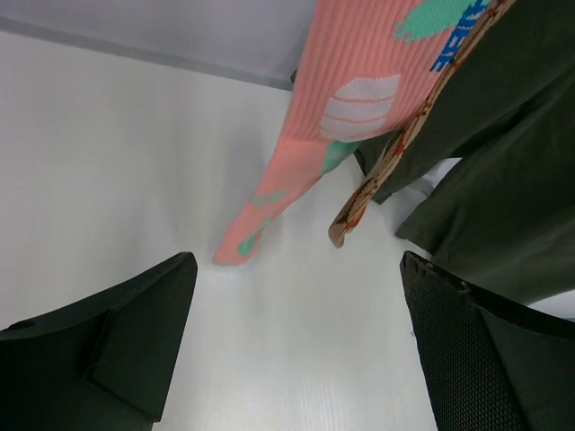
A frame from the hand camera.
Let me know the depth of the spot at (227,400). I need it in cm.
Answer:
31.4 cm
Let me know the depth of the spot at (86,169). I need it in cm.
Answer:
35.5 cm
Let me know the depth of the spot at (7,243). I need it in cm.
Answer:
30.6 cm
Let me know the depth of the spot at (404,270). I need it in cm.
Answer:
14.4 cm
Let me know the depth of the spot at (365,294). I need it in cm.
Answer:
40.4 cm
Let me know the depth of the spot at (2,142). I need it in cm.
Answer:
33.8 cm
